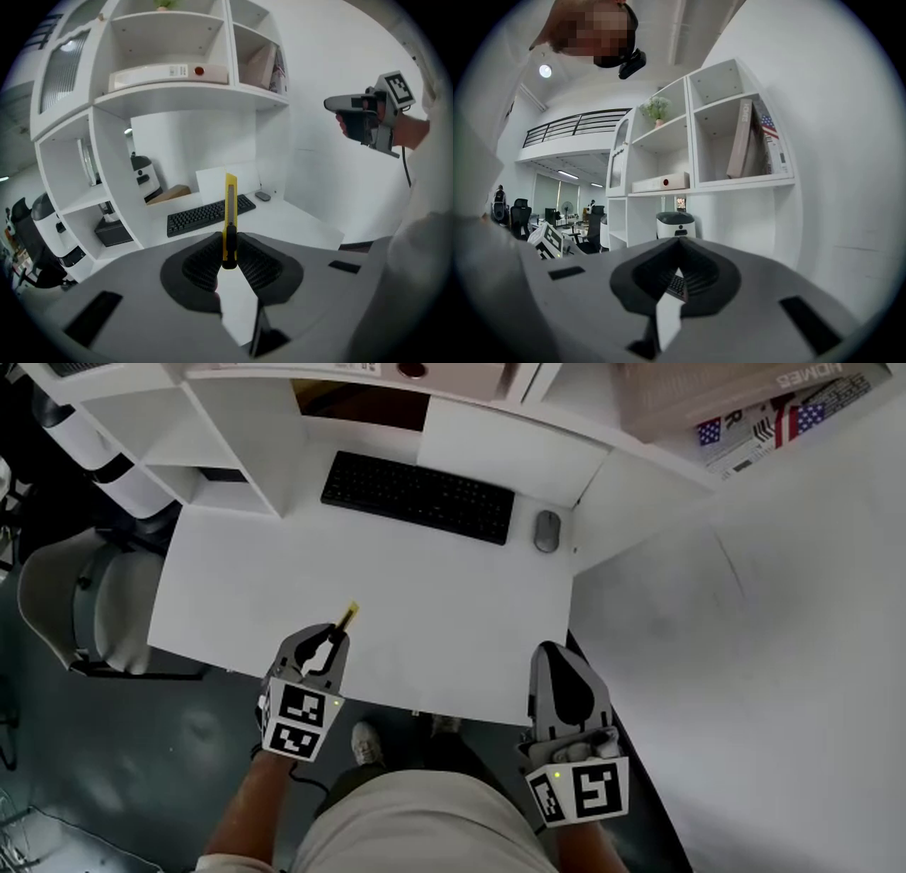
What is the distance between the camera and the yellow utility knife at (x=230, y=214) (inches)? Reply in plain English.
Roughly 4.4 inches.
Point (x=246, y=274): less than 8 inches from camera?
Yep
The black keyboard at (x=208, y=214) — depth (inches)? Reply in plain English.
Looks like 19.5 inches.
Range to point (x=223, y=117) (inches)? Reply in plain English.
It's about 28.7 inches away.
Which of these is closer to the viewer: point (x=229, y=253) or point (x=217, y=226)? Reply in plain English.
Looks like point (x=229, y=253).
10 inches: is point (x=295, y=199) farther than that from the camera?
Yep
